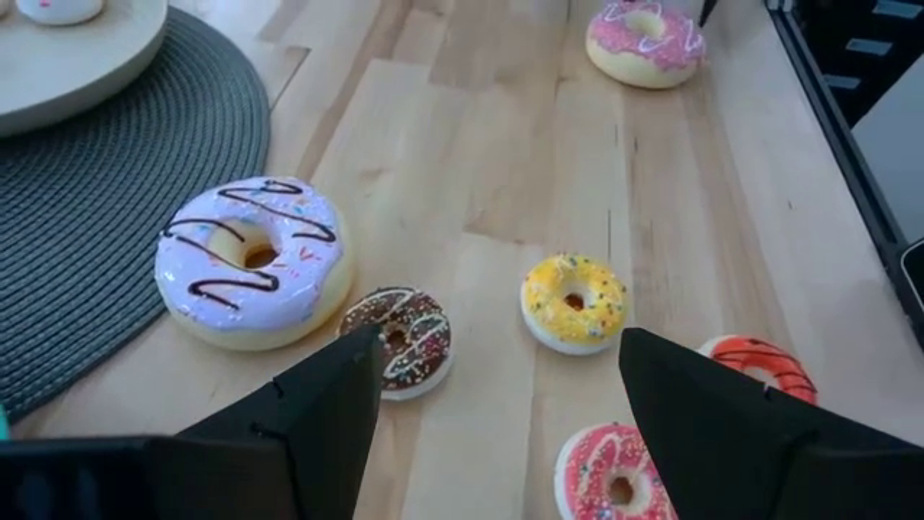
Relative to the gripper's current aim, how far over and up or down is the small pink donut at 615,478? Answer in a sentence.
Go 4.5 centimetres to the right and 7.7 centimetres down.
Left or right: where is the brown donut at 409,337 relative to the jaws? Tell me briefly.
Should be left.
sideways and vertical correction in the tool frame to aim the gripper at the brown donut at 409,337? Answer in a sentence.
The sideways and vertical offset from the gripper's axis to the brown donut at 409,337 is 3.3 centimetres to the left and 3.7 centimetres down.
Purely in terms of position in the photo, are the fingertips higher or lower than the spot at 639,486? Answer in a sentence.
In the photo, the fingertips appear higher than the spot at 639,486.
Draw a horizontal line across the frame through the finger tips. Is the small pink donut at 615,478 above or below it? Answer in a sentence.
In the frame, the small pink donut at 615,478 is below the finger tips.
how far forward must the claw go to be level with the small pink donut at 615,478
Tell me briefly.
Approx. 3.8 centimetres.
